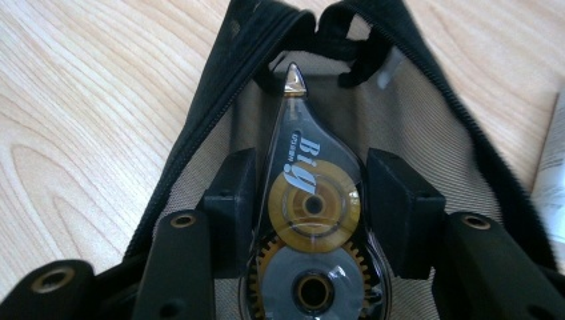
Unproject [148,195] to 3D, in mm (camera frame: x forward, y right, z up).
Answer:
(148, -68, -18)

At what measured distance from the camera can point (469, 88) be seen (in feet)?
0.52

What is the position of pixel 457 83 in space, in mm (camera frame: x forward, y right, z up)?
(159, 97, 42)

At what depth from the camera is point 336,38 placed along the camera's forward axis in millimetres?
152

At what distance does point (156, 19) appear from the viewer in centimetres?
17.5

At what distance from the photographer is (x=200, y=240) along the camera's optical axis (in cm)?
6.3

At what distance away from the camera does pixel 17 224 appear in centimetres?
14.6

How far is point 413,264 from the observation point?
0.248 ft

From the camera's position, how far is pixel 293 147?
93 millimetres

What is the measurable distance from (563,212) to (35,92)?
0.878 feet

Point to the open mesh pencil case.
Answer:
[425,114]

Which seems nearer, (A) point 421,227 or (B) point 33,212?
(A) point 421,227

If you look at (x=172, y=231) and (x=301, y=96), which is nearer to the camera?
(x=172, y=231)

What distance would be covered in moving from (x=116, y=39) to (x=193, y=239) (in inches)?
6.37

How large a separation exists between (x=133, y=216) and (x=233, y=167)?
0.281 ft

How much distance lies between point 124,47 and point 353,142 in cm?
14.4

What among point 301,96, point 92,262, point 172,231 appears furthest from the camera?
point 92,262

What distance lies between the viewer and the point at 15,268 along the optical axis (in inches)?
5.54
